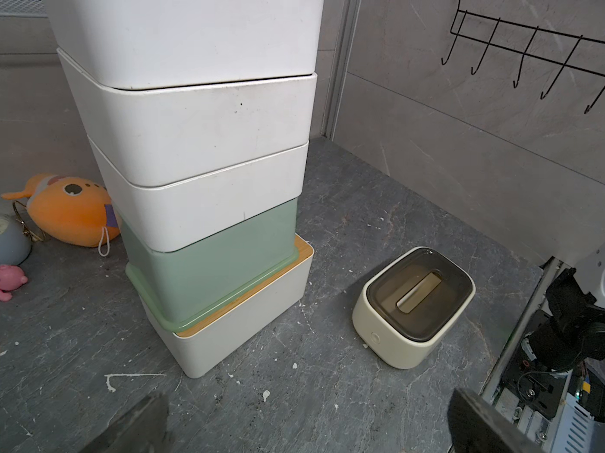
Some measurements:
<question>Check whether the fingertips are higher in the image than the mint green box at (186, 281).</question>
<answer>no</answer>
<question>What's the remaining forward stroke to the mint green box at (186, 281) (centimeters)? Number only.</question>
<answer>17.4</answer>
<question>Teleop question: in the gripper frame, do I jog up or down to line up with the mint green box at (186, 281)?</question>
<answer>down</answer>
